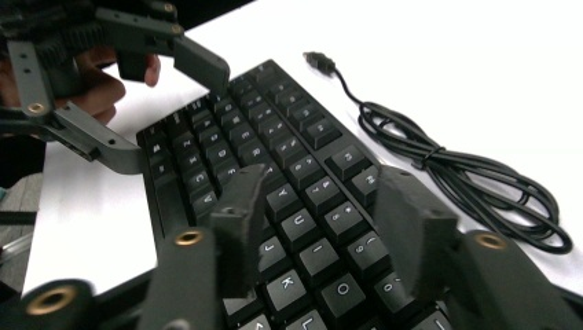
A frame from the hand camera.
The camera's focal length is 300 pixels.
Measured in 3D, the distance from the spot at column 17, row 70 to the spot at column 439, row 183 is 0.219 m.
Between the spot at column 142, row 117 and the spot at column 572, row 171, the distance is 0.310 m.
The distance separating the spot at column 473, row 182 and the spot at column 454, row 128 is roughly 0.047 m.
Between the spot at column 142, row 117 and the spot at column 17, row 70, the greater distance from the camera belongs to the spot at column 142, row 117.
Between the spot at column 454, row 128 and the spot at column 439, row 183, the lens is nearest to the spot at column 439, row 183.
